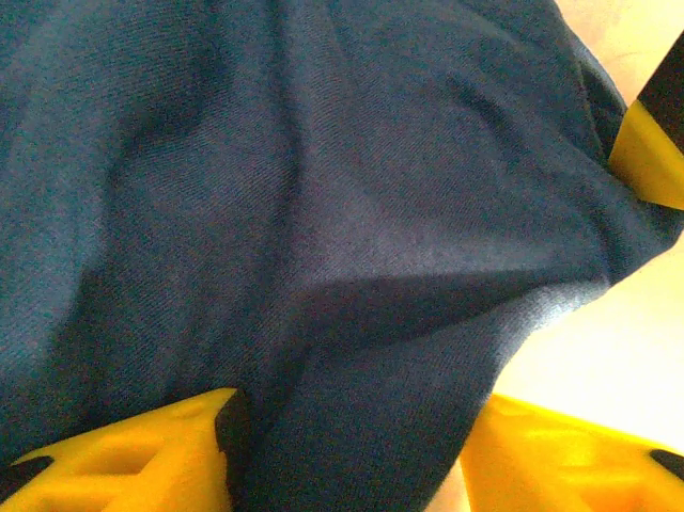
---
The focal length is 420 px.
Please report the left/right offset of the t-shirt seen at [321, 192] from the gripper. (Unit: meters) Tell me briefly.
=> About 0.007 m to the left.
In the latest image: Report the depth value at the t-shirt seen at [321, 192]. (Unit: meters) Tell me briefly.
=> 0.103 m, roughly.
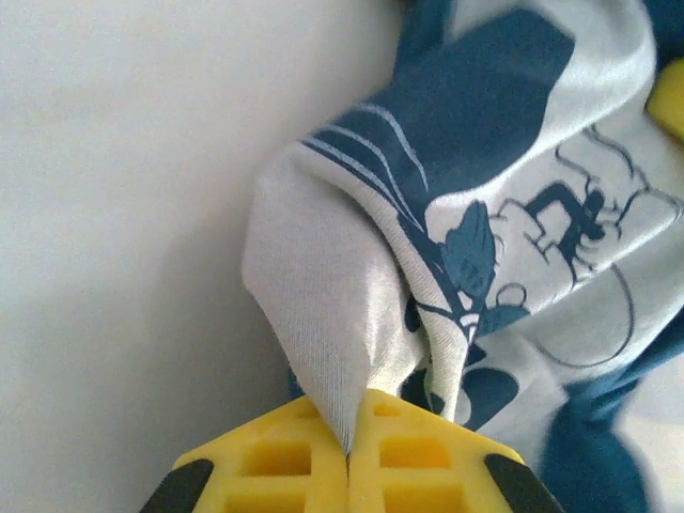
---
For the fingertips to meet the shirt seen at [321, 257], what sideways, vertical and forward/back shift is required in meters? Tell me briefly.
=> Head 0.006 m to the left, 0.033 m up and 0.011 m forward.
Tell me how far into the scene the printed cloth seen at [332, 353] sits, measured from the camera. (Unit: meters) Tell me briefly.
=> That's 0.080 m.
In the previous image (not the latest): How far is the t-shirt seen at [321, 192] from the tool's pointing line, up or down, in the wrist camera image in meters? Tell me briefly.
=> A correction of 0.041 m up.
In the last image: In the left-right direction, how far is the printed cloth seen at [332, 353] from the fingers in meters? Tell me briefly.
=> 0.004 m to the left to line up with the printed cloth seen at [332, 353].
